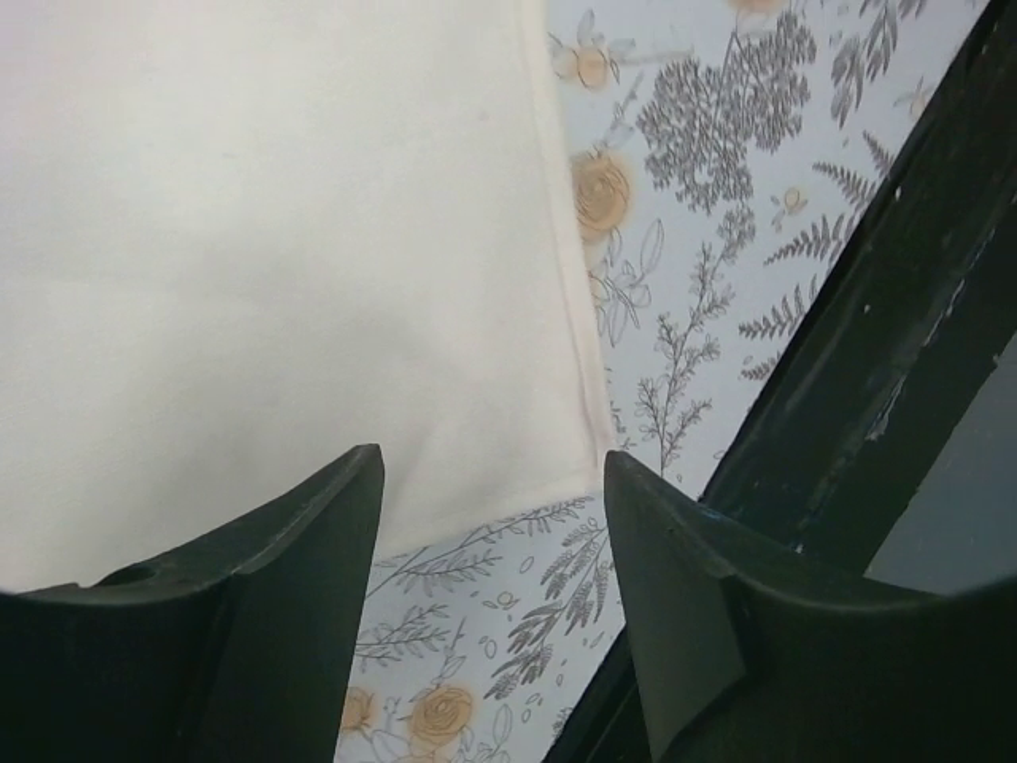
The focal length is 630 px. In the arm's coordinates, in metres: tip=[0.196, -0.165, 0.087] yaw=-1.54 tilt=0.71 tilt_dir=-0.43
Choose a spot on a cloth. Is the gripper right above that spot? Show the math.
Cloth: at (291, 247)
Spot straight below the gripper: (416, 388)
Error right in the picture ≈ -0.038 m
Error up in the picture ≈ 0.048 m
Picture right, in the arm's axes = (cos(yaw), sin(yaw)) = (cos(-1.54), sin(-1.54)) = (0.031, -1.000)
Picture up, in the arm's axes = (-sin(yaw), cos(yaw)) = (1.000, 0.031)
Move = error right × picture right + error up × picture up = -0.038 × (0.031, -1.000) + 0.048 × (1.000, 0.031) = (0.047, 0.039) m
Goal = tip + move = (0.196, -0.165) + (0.047, 0.039) = (0.243, -0.126) m
Distance to move = √(0.047² + 0.039²) = 0.061 m
Lined up (within 0.02 m)? 0.061 ≥ 0.02, so no
